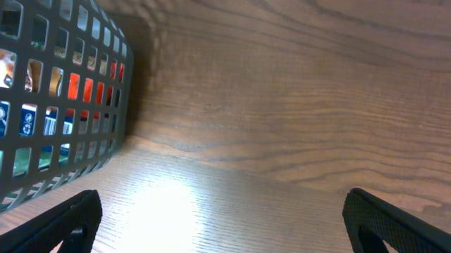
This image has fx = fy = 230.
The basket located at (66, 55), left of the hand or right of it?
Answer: Left
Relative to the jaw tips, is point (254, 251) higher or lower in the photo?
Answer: Lower
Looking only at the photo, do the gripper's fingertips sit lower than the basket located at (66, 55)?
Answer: Yes
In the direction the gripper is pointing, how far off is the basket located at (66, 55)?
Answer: 147 millimeters
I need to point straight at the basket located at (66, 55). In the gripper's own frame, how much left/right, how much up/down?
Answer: Left: 148 millimeters and up: 42 millimeters
